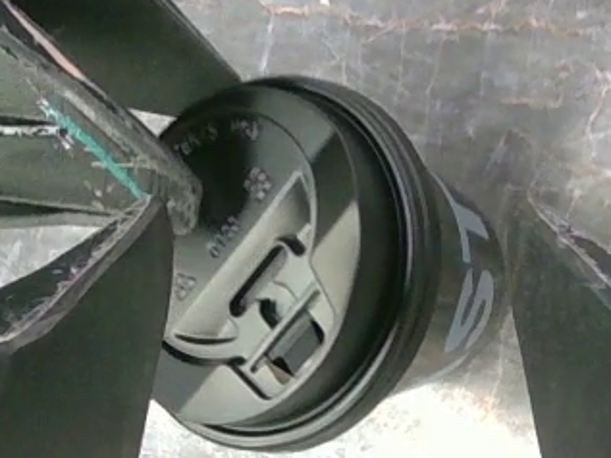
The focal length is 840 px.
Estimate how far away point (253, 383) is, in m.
0.174
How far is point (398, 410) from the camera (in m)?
0.273
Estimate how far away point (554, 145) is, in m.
0.267
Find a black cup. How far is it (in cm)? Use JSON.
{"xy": [342, 293], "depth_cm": 17.1}
